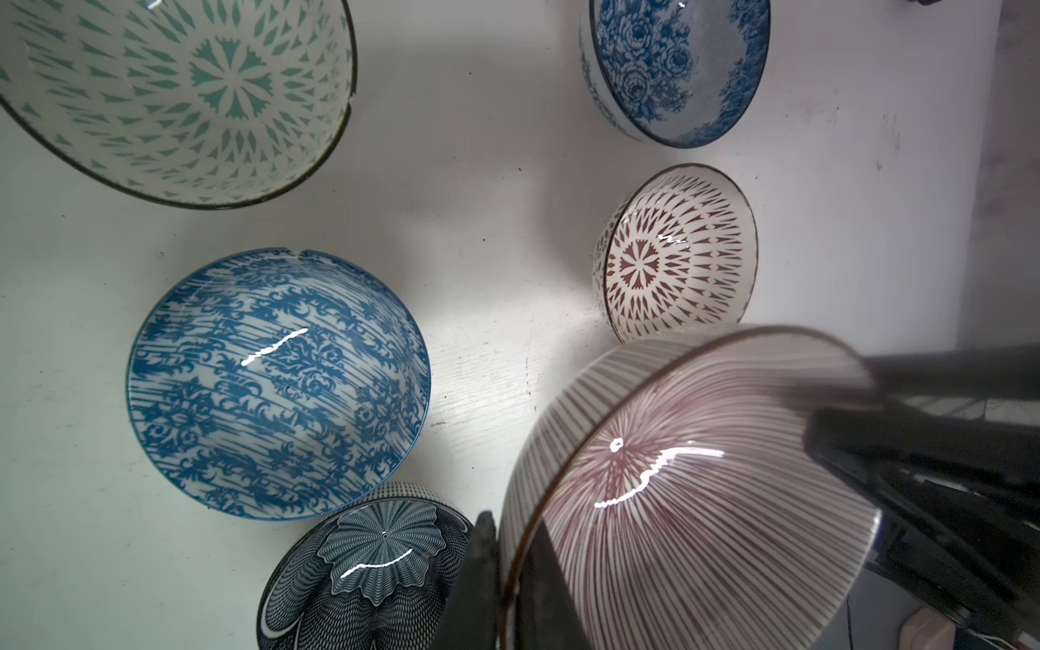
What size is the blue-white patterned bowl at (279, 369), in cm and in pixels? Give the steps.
True size ≈ 11.7 cm
Edge pixels: (278, 248), (278, 519)
Apparent size = 519 − 248 = 271 px
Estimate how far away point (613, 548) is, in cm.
13.2
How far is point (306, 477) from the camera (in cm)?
18.7
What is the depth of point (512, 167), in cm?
23.2
